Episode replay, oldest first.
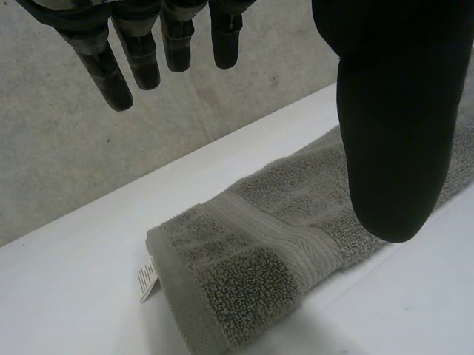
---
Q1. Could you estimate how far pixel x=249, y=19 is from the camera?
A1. 67.4 centimetres

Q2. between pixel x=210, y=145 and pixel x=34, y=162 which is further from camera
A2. pixel x=210, y=145

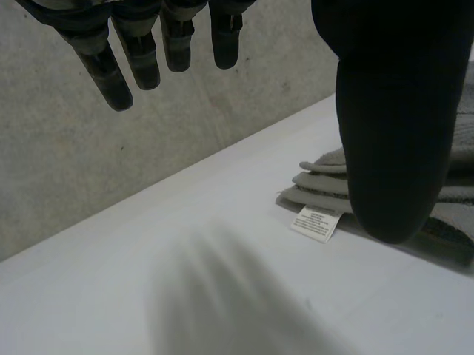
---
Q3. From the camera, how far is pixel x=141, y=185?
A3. 63.7 centimetres

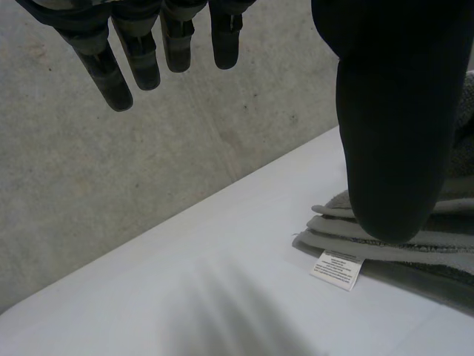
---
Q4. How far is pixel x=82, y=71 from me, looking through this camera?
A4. 57.2 centimetres

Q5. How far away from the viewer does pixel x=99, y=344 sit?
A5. 33.2 centimetres

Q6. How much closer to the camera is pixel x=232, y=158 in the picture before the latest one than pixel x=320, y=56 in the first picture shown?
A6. 17.6 centimetres

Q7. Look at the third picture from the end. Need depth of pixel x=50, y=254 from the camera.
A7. 43.8 centimetres

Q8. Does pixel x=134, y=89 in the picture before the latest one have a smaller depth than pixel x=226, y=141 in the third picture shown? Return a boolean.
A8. true

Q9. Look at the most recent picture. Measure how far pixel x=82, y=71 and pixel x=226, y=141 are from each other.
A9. 33.0 centimetres

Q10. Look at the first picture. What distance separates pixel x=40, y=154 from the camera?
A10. 55.6 centimetres

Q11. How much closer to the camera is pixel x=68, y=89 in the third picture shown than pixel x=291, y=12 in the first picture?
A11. 14.9 centimetres

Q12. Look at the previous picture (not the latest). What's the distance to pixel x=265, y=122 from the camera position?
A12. 72.8 centimetres

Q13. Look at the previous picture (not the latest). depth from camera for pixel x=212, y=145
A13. 68.6 centimetres

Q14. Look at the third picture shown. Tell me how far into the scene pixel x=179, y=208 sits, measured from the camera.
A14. 66.9 centimetres

